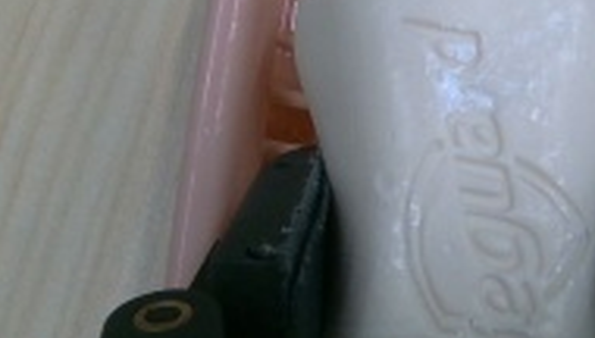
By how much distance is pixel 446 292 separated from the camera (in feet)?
0.239

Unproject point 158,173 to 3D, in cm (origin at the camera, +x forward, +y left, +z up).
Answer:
(14.7, 2.8, -0.1)

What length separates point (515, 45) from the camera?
0.251 ft

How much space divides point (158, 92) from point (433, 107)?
8.5 cm

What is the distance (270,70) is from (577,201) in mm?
64

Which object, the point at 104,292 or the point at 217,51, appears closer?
the point at 217,51

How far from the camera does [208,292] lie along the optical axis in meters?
0.072

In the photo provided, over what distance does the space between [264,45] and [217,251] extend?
5.6 cm

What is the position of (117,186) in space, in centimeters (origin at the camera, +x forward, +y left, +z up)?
(14.7, 3.6, -0.3)

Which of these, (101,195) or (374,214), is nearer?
(374,214)

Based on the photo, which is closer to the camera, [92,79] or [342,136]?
[342,136]

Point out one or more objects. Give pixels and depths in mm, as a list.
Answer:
- pink soap dish (230, 64): 117 mm

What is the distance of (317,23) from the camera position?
0.088 m

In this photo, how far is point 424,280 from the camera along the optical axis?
74 mm

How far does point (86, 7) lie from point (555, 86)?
0.111m

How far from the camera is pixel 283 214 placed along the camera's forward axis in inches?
3.10

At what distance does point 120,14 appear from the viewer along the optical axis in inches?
6.00

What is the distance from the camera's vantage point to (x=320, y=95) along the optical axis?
3.43 inches
